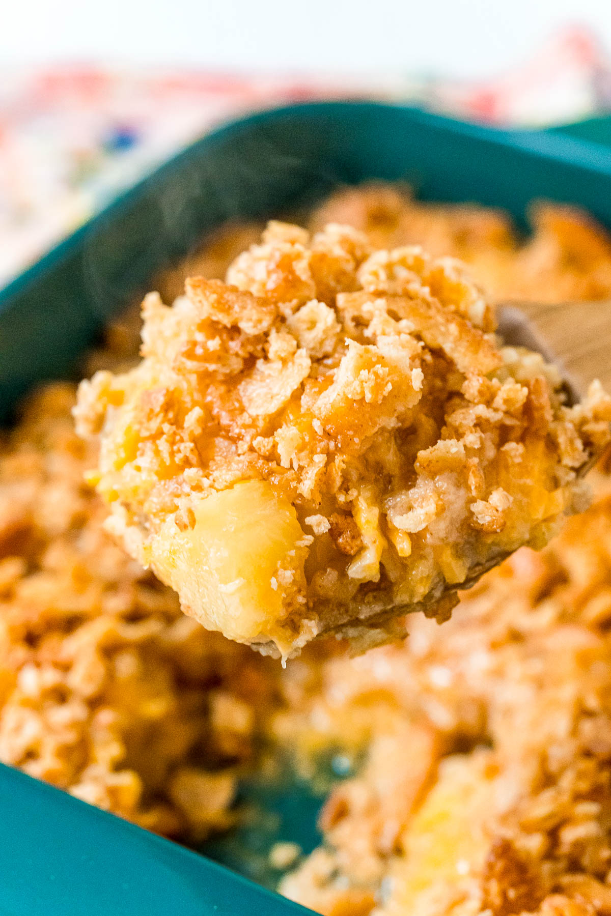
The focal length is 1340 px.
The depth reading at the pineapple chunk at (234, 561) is 170 millimetres.
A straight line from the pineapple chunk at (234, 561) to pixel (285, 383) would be 28 millimetres long.
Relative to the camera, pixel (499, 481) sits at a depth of 186 millimetres.
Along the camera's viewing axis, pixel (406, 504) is 181 millimetres out.
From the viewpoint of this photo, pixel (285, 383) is 185 millimetres away.
